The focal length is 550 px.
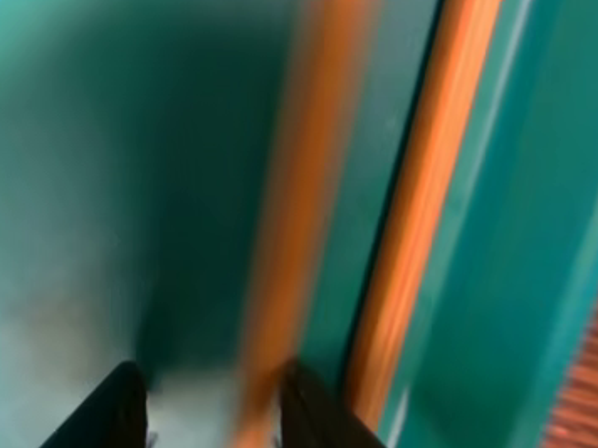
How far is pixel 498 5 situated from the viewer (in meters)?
0.086

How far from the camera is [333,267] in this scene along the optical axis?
97 mm

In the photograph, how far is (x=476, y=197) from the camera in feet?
0.310

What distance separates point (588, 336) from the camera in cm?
10.9

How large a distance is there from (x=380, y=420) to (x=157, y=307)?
4.6 cm

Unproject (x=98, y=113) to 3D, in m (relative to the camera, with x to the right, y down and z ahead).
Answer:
(-0.032, -0.018, 0.082)

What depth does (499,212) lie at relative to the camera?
0.092 metres

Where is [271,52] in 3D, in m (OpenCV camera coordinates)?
(-0.004, -0.027, 0.084)

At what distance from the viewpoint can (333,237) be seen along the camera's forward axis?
9.5 cm

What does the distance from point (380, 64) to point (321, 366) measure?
0.054 metres

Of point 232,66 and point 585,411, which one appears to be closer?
point 232,66

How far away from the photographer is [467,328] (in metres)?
0.098

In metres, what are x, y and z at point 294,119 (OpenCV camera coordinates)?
(-0.001, -0.017, 0.088)

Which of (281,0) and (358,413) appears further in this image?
(358,413)

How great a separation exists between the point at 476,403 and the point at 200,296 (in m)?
0.049

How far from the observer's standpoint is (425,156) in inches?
3.59

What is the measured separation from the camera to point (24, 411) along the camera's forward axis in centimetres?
9.7

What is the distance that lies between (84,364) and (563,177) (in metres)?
0.084

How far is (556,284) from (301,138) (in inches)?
1.72
